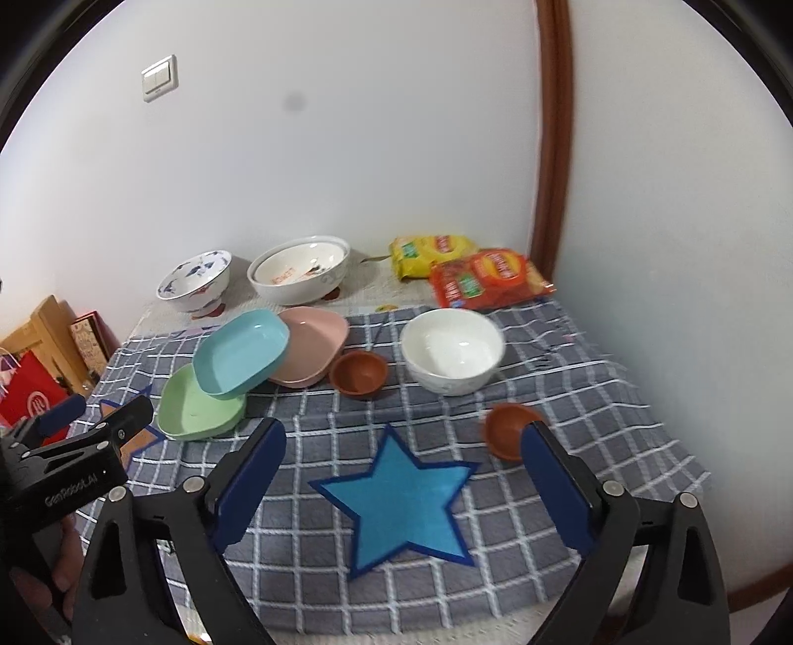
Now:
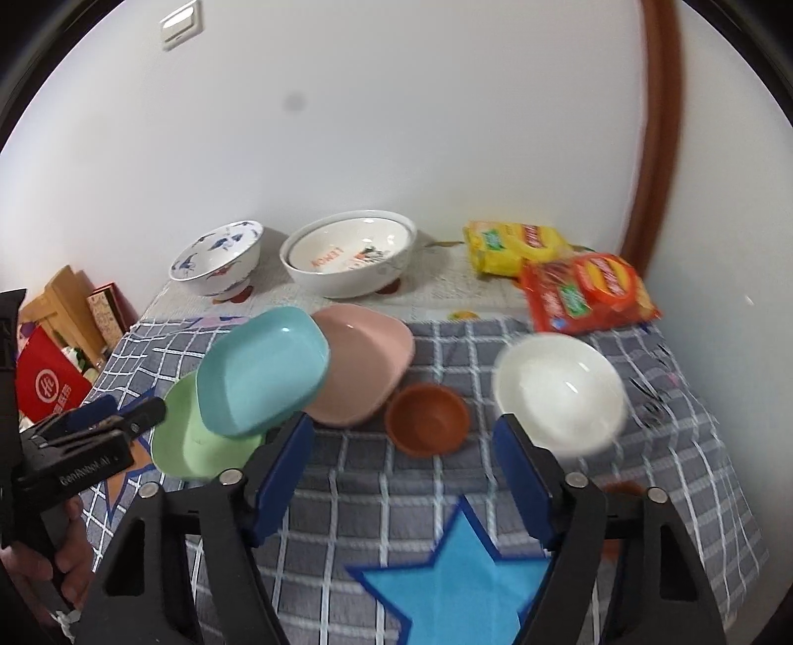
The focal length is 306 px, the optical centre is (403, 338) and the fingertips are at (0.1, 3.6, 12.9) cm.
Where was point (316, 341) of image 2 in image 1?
[280, 330]
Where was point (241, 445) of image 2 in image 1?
[226, 403]
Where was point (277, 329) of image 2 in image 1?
[251, 326]
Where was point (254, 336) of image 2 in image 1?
[233, 333]
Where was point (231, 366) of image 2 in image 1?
[216, 357]
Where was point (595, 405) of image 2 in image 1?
[480, 354]
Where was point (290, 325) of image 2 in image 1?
[260, 322]
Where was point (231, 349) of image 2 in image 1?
[216, 345]
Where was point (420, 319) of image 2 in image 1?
[354, 314]
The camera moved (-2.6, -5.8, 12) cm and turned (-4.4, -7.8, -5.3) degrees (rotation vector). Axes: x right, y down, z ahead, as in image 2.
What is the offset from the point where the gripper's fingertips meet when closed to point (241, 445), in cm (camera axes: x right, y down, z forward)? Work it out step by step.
Same point in image 1: (226, 403)
Lens distortion: too large to triangulate
Depth ≈ 25.4 cm
Right of the camera ≈ -15.7 cm
Down from the camera ≈ 10.4 cm
From the fingertips = (right, down, depth) − fingertips = (-15.7, 10.4, 25.4) − (0.1, 3.6, 12.9) = (-15.8, 6.8, 12.5) cm
If I closed now, would that point be between the fingertips? no
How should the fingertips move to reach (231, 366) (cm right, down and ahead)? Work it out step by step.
Same point in image 1: (216, 357)
Lens distortion: too large to triangulate
Depth ≈ 30.0 cm
Right of the camera ≈ -19.0 cm
Down from the camera ≈ 3.2 cm
From the fingertips = (right, down, depth) − fingertips = (-19.0, 3.2, 30.0) − (0.1, 3.6, 12.9) = (-19.1, -0.4, 17.1) cm
If I closed now, would that point be between the fingertips? no
